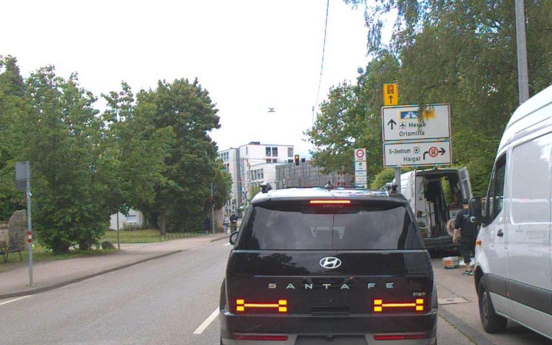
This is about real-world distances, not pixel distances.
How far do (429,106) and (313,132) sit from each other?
40.2 metres

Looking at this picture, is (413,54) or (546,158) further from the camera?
(413,54)

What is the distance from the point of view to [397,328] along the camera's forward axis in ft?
19.4

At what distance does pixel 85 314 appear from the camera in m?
12.9

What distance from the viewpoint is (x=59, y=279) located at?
21.7m

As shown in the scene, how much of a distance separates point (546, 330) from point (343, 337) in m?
2.41

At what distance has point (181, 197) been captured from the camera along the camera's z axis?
59.0 metres

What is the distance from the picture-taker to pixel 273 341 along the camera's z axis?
19.6ft

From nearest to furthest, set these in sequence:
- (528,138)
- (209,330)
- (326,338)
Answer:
1. (326,338)
2. (528,138)
3. (209,330)

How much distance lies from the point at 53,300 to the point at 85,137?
1724cm

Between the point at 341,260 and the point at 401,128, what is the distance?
686 inches

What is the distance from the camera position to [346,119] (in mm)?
62544

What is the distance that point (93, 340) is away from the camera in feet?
31.7

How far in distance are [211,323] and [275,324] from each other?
16.6ft

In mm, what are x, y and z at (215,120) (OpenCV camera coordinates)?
(-4590, -3799, 60326)

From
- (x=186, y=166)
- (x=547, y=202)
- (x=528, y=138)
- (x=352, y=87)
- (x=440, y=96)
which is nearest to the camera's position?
(x=547, y=202)

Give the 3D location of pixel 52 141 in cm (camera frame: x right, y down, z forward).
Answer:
(-902, -117, 3222)

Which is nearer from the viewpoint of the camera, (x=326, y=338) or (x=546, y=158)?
(x=326, y=338)

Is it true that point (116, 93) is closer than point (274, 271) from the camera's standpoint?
No

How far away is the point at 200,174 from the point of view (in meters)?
59.8

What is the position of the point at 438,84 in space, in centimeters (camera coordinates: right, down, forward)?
(535, -277, 2539)

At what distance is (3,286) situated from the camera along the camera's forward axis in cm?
1969

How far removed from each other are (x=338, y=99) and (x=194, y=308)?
51172mm
